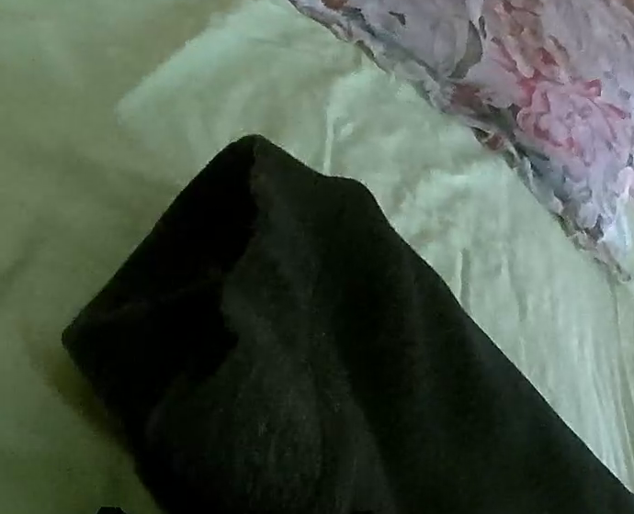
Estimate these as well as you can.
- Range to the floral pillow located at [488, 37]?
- 44.3 centimeters
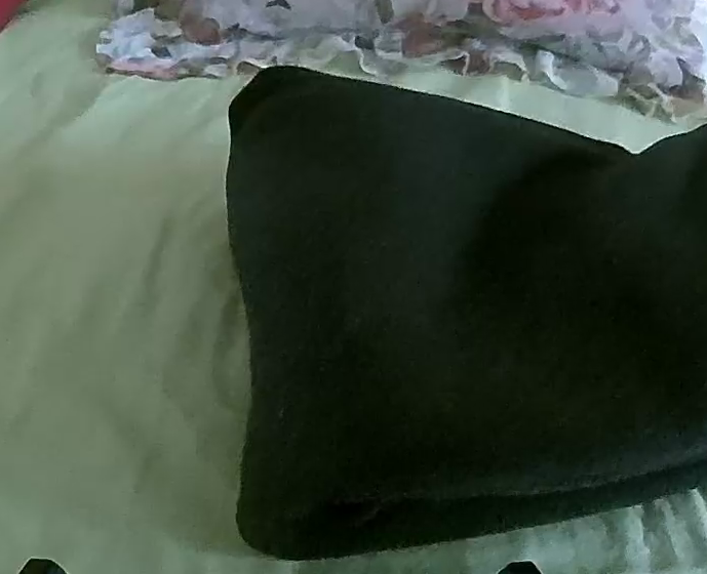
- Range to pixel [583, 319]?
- 16.3 centimeters
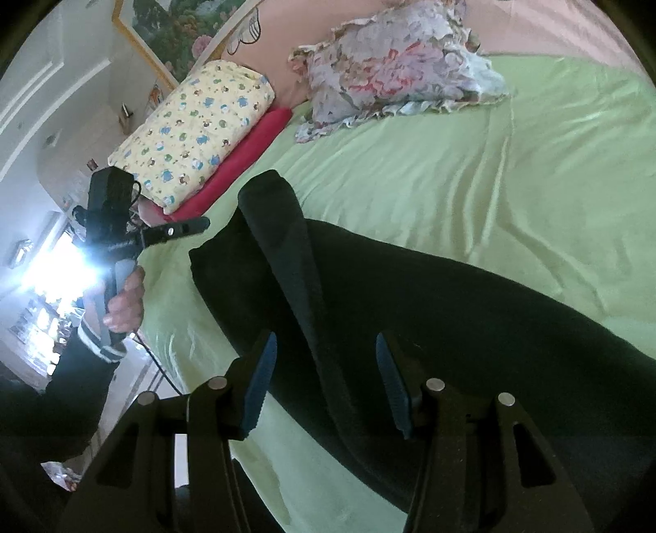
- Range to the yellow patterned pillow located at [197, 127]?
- 56.3 centimeters
